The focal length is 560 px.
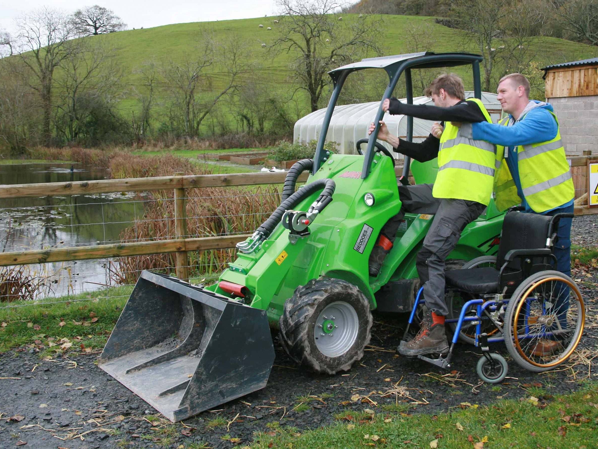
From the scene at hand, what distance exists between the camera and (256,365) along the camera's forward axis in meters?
3.89

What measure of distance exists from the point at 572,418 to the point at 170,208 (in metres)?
8.22

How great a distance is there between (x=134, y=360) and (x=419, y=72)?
23.9 m

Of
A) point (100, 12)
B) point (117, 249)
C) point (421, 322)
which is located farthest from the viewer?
point (100, 12)

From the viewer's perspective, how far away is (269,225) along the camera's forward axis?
453cm

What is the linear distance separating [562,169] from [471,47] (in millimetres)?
40106

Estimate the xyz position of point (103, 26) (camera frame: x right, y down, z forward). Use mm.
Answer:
(-26325, -26579, 76092)

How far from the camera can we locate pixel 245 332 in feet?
12.5

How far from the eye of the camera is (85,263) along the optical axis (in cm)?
1037

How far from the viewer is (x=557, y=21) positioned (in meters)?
33.9

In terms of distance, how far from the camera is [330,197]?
4513mm

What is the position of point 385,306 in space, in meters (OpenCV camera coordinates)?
(0.76, 0.72, 4.93)

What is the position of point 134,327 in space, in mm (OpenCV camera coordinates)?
(-1363, 853, 4686)

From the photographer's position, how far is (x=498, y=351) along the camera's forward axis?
4795 mm

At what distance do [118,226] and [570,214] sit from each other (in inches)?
467

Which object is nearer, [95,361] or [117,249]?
[95,361]

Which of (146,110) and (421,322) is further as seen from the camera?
(146,110)

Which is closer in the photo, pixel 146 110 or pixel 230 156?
pixel 230 156

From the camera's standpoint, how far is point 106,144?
40554mm

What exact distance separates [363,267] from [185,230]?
2.66 metres

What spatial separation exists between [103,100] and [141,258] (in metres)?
37.8

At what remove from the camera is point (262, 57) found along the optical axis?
1703 inches

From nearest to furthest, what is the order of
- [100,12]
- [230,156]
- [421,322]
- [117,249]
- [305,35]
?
[421,322]
[117,249]
[230,156]
[305,35]
[100,12]
